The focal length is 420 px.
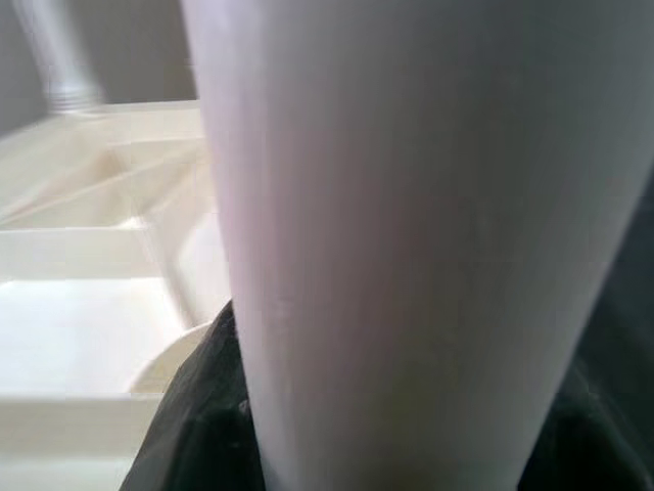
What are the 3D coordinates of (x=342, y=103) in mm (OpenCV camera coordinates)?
(2, -15, 46)

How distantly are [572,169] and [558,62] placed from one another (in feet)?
0.042

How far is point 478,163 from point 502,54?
0.011 metres

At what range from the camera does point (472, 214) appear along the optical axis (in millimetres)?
48

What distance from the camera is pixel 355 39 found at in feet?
0.140

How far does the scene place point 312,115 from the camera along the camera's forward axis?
4.7cm

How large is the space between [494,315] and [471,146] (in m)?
0.023

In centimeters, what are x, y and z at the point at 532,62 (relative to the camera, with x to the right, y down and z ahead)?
(2.2, -1.8, 4.3)

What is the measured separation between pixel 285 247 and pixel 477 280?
0.025 metres

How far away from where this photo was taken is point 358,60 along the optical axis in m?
0.044

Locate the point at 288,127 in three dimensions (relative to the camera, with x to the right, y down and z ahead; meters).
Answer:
(-0.004, -0.013, 0.047)

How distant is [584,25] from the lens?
41mm

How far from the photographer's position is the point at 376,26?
1.65 inches

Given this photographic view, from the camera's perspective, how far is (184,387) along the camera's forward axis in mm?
63

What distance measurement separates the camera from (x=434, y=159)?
1.81 inches

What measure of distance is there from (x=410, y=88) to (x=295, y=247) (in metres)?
0.023

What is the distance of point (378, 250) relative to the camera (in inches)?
2.01
